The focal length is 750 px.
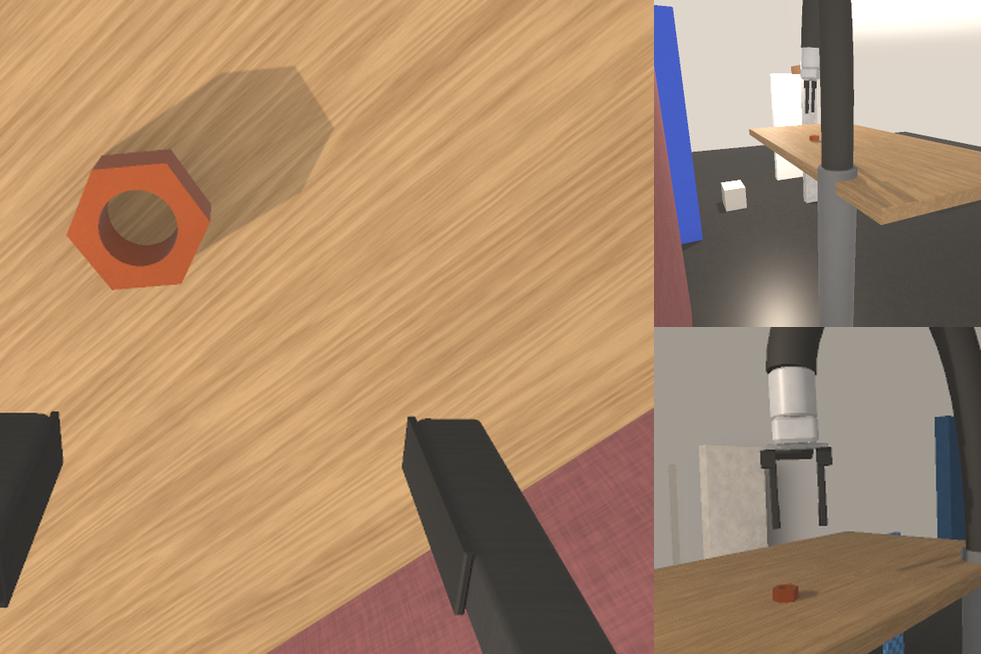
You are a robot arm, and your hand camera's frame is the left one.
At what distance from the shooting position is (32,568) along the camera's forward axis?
9.80 inches

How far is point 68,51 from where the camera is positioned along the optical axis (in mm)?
181

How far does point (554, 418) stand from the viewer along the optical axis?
0.809 ft

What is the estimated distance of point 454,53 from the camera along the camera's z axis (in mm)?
195

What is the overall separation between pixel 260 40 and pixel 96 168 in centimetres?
5.2

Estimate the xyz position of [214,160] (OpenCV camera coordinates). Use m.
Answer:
(-0.030, -0.045, 0.198)

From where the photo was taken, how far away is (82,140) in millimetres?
191

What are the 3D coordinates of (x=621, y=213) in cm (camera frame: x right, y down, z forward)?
(8.1, -3.1, 22.0)

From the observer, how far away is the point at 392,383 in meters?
0.234

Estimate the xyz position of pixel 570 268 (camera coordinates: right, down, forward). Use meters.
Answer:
(0.069, -0.017, 0.225)

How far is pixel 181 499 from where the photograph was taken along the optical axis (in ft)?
0.799

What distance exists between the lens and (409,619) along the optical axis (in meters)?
0.741

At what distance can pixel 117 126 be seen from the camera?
191 millimetres
